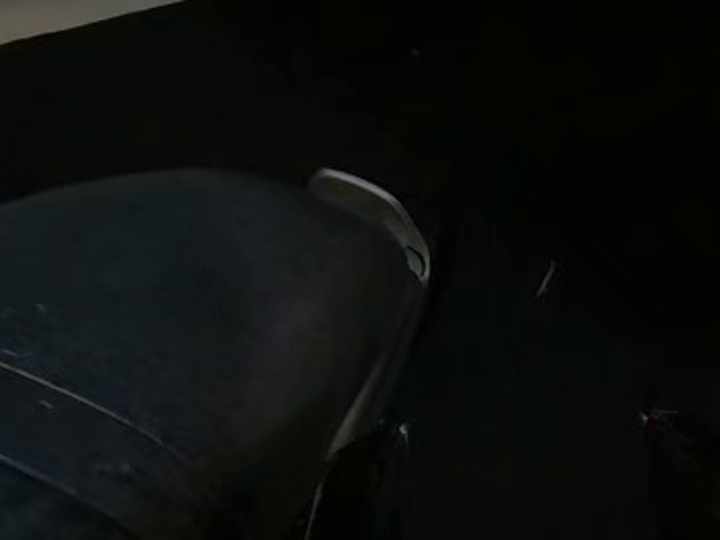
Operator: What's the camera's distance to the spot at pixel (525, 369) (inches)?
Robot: 23.1 inches
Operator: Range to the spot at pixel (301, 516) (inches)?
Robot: 3.2 inches
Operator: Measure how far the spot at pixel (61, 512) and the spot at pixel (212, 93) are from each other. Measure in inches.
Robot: 21.9 inches
